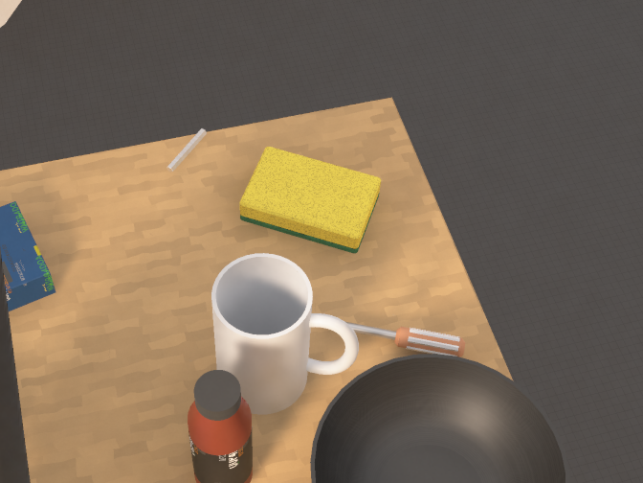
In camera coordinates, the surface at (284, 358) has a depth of 0.771 m.
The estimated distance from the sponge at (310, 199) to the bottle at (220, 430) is 0.270 m.
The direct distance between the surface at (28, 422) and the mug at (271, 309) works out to 0.202 m.
